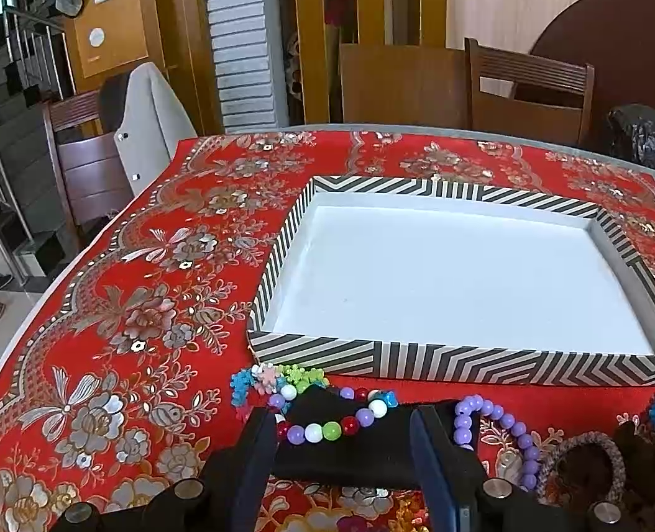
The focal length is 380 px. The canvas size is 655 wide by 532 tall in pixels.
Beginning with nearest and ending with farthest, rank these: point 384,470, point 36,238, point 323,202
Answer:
point 384,470 → point 323,202 → point 36,238

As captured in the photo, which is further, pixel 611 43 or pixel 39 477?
pixel 611 43

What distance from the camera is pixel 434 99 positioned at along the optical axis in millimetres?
984

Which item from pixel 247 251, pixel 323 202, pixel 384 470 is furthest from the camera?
pixel 323 202

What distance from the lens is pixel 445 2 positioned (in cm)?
86.5

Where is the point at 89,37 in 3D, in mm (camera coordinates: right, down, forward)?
(-788, -792, 919)

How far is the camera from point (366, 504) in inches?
6.76

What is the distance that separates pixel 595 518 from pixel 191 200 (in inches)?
19.76

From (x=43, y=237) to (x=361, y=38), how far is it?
6.586 feet

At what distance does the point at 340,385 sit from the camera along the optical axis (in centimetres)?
23.5

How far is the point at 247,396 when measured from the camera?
0.745 feet

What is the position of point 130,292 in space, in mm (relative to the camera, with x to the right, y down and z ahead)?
(-189, 20, 331)

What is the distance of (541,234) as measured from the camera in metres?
0.363

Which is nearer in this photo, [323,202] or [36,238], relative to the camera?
[323,202]

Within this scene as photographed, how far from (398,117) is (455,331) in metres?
0.925

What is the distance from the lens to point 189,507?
6.4cm

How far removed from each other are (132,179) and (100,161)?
12.5 centimetres

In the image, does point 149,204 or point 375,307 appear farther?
point 149,204

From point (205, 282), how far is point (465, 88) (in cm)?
93.4

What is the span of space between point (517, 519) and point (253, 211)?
0.411 meters

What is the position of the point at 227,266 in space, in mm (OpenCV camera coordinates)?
(-93, -1, 350)

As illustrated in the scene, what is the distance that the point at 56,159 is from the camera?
0.923 metres

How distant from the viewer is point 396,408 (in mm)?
191
